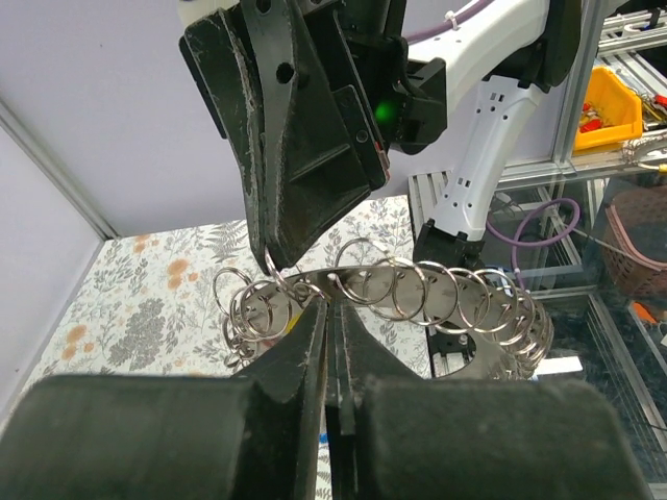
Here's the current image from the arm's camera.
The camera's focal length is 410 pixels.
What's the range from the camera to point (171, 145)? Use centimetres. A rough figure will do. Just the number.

82

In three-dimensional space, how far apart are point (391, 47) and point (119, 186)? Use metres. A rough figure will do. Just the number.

0.81

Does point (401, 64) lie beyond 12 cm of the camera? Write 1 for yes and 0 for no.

1

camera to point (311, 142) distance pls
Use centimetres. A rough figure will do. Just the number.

18

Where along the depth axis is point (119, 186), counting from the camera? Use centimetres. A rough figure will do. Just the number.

90

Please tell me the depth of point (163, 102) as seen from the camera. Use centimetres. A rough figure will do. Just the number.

75

